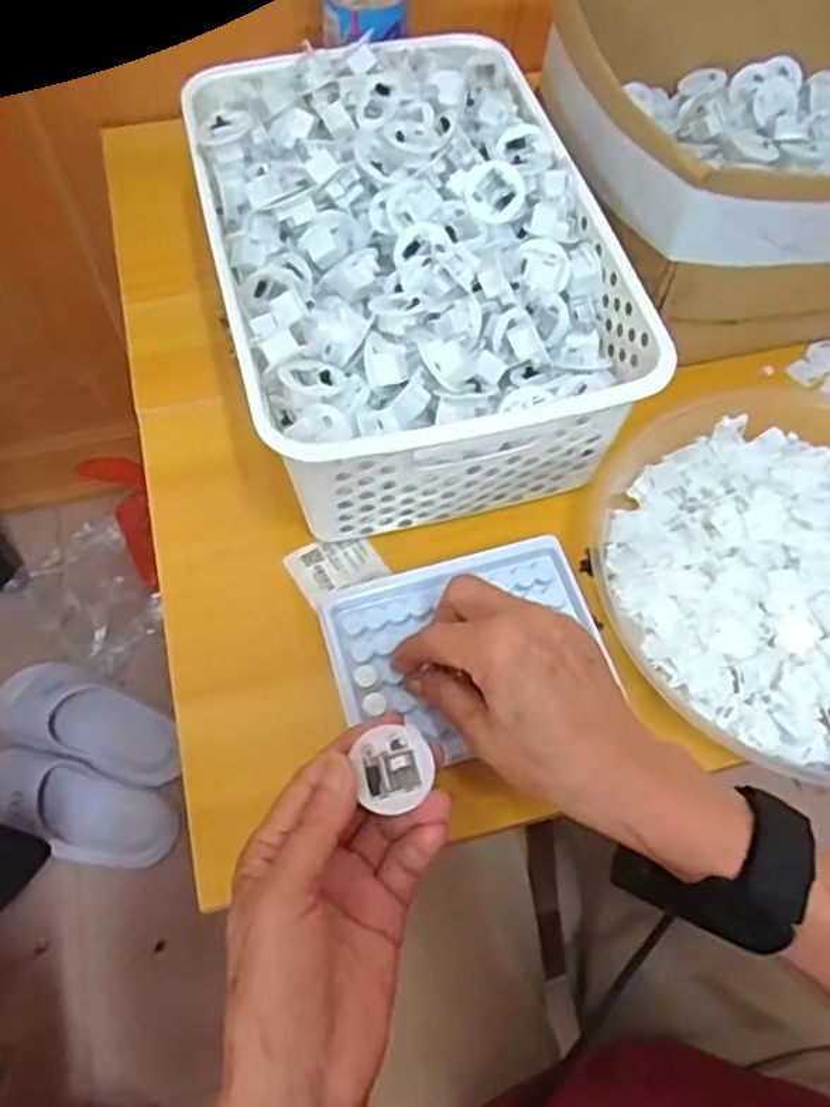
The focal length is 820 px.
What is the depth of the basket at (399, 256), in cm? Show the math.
Edge pixels: (377, 44), (489, 512)
Physical size ≈ 28.4 cm
Size in pixels = √((489 - 377)² + (512 - 44)²) = 481 px
Distance = focal length × physical size / size in pixels = 820 × 28.4 / 481 = 48.4 cm
